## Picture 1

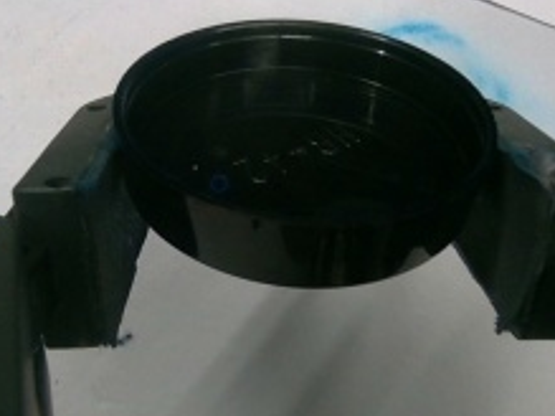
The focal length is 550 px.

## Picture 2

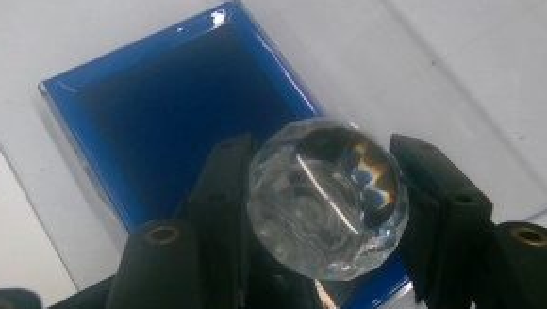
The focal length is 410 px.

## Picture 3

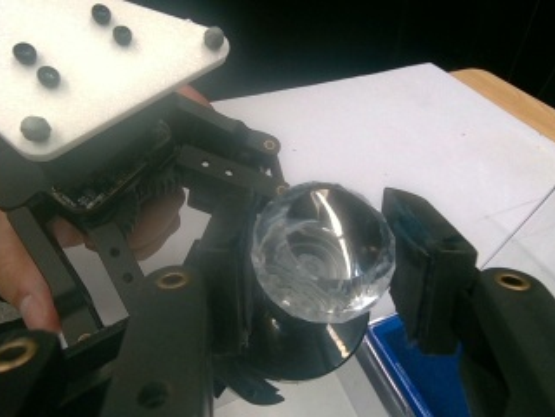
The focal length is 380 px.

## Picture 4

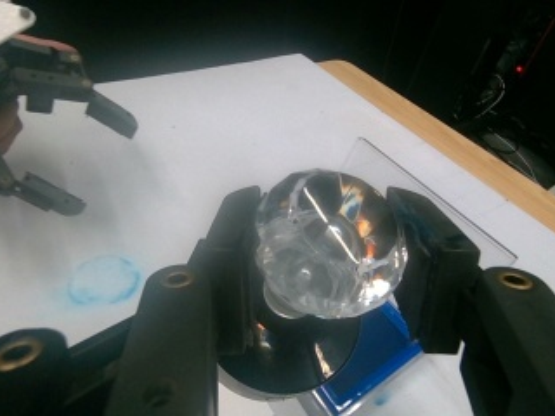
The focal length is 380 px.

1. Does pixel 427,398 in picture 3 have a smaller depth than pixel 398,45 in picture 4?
Yes
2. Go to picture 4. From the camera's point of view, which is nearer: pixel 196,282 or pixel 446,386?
Pixel 196,282
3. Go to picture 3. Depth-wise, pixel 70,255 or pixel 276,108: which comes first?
Pixel 70,255
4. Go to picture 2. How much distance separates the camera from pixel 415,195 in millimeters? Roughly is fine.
Around 84 millimetres
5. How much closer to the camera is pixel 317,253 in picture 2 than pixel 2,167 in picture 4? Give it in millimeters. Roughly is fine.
167 millimetres
